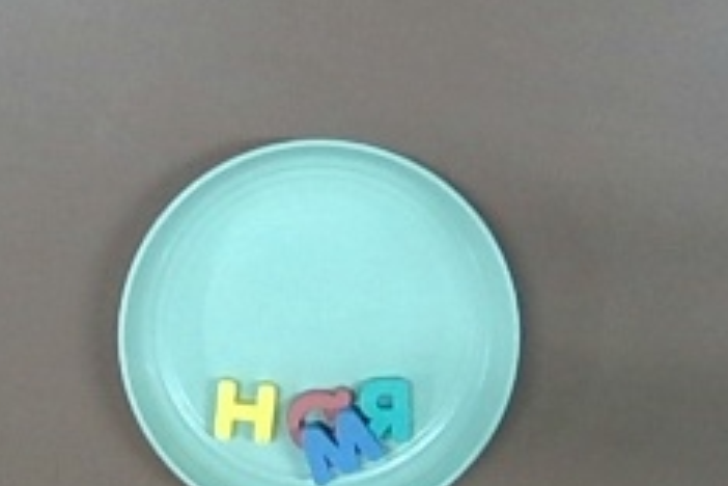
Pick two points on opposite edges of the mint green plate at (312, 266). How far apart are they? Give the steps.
Real span ≈ 20.0 cm
Edges: (119, 336), (518, 336)
Apparent span = 518 − 119 = 399 px
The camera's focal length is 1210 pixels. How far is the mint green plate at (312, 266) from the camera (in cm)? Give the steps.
Distance = focal length × real span ÷ apparent span = 1210 × 20.0 ÷ 399 = 60.7 cm
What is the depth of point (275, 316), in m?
0.620
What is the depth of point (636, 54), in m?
0.614
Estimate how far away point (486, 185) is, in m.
0.620
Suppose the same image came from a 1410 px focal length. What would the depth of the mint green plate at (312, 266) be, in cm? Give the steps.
Distance = focal length × real span ÷ apparent span = 1410 × 20.0 ÷ 399 = 70.7 cm
